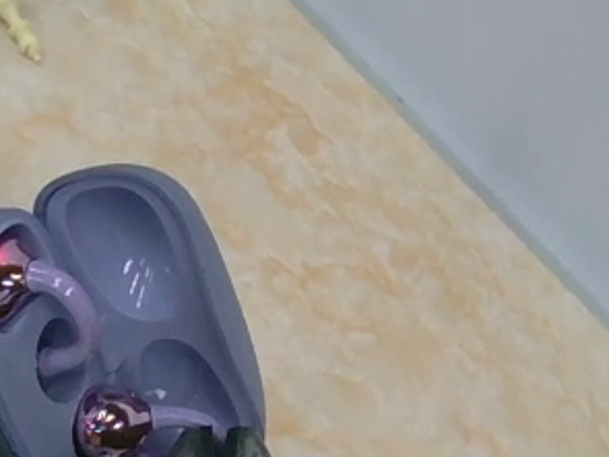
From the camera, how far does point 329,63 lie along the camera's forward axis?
62.5cm

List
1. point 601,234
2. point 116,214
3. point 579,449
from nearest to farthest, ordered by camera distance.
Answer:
1. point 116,214
2. point 579,449
3. point 601,234

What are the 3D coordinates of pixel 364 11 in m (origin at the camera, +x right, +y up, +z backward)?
(0.041, 0.151, -0.655)

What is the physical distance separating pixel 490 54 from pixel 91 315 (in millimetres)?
527

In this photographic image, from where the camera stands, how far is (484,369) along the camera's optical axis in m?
0.557

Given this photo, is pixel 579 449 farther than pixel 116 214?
Yes

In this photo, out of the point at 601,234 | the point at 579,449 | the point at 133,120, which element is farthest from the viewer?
the point at 601,234

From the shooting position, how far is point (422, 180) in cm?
61.2

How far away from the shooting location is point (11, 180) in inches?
18.09

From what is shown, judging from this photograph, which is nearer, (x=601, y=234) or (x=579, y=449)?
(x=579, y=449)

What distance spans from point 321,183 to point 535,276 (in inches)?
6.66

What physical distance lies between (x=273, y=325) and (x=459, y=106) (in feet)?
0.802

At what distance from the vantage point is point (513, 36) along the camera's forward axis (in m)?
0.606

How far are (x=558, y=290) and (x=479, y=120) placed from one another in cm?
13.1

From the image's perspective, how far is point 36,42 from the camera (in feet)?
1.652

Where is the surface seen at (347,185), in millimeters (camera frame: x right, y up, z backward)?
(26, 26, -576)

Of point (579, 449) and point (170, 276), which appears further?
point (579, 449)

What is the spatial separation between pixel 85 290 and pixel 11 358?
0.059ft

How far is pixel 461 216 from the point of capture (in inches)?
24.17

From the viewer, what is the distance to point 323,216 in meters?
0.554

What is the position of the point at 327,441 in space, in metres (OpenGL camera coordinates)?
(0.012, -0.115, -0.475)

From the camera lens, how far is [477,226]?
61.8cm

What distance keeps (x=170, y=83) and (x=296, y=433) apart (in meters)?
0.223
